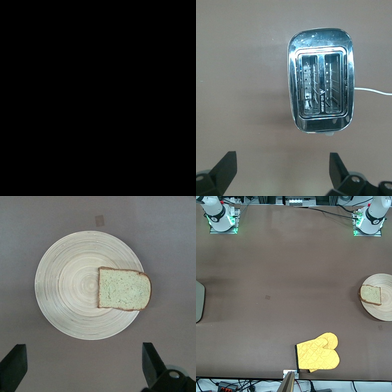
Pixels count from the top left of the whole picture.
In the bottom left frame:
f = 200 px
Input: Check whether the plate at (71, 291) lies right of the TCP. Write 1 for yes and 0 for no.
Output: 0
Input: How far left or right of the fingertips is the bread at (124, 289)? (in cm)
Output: 8.0 cm right.
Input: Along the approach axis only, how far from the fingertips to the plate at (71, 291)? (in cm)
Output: ~39.9 cm.
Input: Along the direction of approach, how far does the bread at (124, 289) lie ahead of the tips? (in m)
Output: ~0.358 m.
